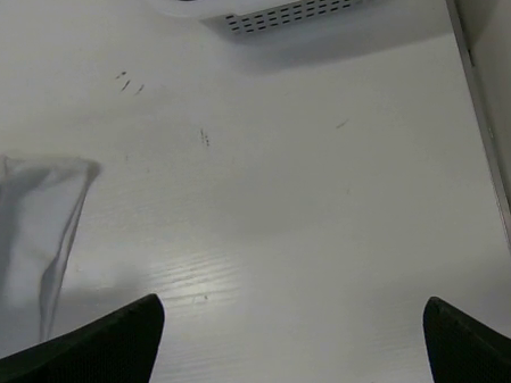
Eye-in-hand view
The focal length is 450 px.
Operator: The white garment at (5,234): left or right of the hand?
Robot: left
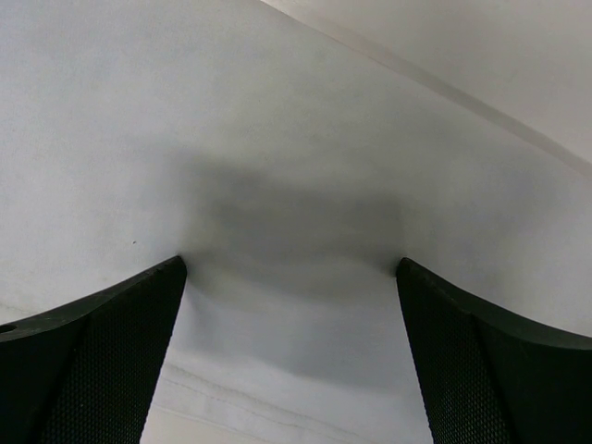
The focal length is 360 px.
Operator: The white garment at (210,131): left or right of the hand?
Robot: left
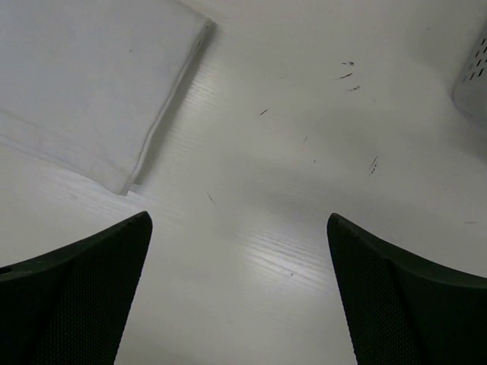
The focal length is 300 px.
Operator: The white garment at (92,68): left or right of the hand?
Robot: left
